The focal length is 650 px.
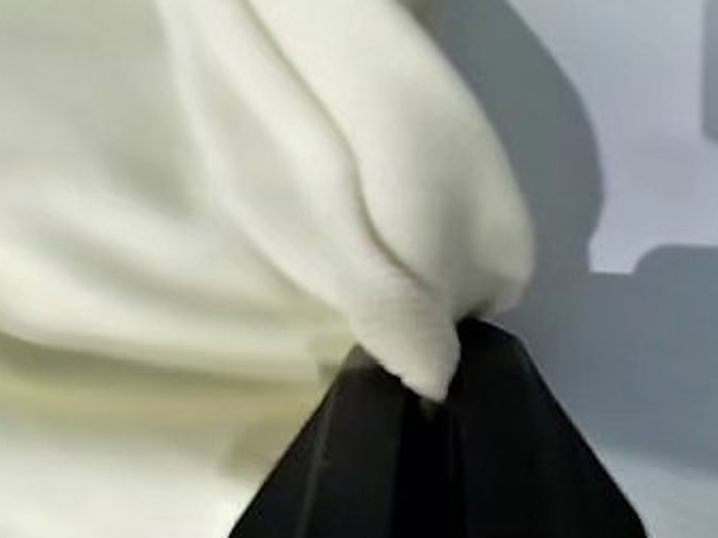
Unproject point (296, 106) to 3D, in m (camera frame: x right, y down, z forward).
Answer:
(-0.008, -0.021, 0.092)

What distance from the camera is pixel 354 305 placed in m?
0.079

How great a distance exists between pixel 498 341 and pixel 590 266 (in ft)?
0.078

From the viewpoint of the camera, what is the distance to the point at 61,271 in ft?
0.355

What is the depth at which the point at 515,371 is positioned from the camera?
0.068 metres

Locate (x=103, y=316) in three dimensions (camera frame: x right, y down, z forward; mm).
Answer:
(-37, 8, 107)

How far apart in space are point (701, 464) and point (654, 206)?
0.119ft

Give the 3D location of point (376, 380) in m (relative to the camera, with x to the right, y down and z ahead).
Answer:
(0.002, 0.012, 0.071)

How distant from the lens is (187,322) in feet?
0.335

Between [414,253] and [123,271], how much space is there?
0.047m

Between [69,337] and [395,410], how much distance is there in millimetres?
64

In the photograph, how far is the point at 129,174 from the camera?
0.104 m

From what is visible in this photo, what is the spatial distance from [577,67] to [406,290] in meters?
0.042

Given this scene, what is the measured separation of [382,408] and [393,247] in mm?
22

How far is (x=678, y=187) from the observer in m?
0.085

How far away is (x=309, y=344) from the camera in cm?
9.5

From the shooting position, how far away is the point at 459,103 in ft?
0.283

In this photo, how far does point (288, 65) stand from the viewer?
0.306ft
